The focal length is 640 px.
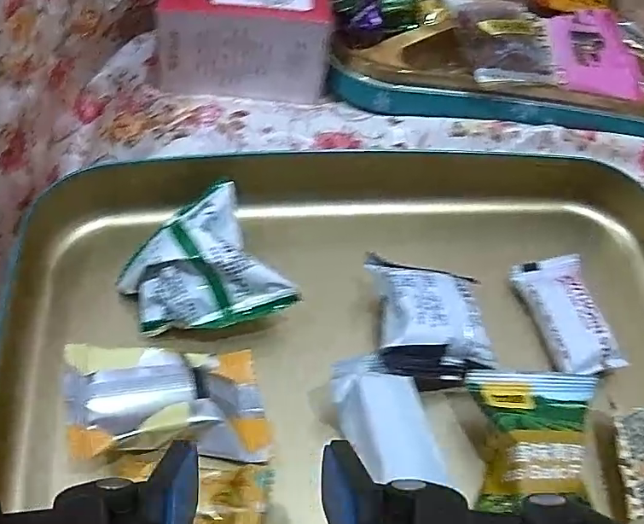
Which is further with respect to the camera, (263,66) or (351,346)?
(263,66)

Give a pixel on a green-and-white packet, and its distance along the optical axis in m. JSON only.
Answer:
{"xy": [204, 271], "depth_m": 0.248}

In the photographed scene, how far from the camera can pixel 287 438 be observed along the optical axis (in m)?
0.234

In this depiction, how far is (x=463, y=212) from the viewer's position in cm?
32.0

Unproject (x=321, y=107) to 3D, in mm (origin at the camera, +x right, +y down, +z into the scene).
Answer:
(0, -92, 372)

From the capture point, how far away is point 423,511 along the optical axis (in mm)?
92

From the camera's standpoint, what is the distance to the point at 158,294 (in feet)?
0.815

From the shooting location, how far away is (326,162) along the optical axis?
296 mm

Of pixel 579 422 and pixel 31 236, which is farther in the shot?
pixel 31 236

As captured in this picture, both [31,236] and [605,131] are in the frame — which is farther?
[605,131]

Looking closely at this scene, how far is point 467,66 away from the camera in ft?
1.183

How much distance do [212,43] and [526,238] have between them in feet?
0.657

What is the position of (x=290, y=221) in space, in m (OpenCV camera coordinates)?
(-0.015, -0.020, 0.306)

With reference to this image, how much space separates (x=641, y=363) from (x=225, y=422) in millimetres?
193

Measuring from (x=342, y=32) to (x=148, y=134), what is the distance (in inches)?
5.18

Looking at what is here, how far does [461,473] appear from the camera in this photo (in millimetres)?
231

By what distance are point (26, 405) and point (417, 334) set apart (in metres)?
0.153

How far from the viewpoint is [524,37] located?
351 mm
